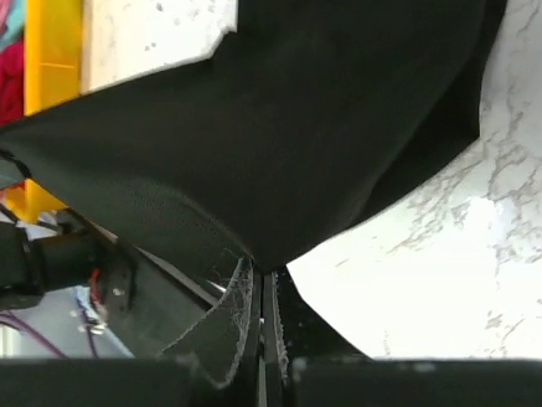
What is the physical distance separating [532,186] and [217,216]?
0.155 meters

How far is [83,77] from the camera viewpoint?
1.839 feet

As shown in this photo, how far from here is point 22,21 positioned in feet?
1.782

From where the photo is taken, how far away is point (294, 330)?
0.087 meters

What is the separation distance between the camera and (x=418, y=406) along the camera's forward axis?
1.25 inches

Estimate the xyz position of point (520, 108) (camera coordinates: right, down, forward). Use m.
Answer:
(0.119, -0.045, 0.230)

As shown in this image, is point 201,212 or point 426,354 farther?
point 426,354

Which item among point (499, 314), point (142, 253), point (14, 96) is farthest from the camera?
point (14, 96)

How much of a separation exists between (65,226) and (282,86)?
43.4 cm

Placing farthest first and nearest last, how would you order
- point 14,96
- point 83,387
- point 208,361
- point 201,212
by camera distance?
point 14,96 > point 201,212 > point 208,361 > point 83,387

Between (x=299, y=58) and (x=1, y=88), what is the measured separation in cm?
43.1

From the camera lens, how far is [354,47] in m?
0.267

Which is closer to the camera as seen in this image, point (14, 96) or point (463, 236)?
point (463, 236)

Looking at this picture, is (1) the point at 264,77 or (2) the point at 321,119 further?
(1) the point at 264,77

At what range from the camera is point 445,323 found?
26.9 centimetres

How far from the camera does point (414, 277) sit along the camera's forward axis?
280 mm

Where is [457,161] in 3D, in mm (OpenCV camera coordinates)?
(98, -22, 256)

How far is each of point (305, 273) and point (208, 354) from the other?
0.268m

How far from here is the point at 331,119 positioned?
248 mm

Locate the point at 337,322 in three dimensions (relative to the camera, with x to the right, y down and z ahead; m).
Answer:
(0.045, 0.079, 0.326)

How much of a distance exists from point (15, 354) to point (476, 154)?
87.4cm

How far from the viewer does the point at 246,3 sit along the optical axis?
34.7 centimetres

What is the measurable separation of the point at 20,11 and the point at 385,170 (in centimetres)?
49.2
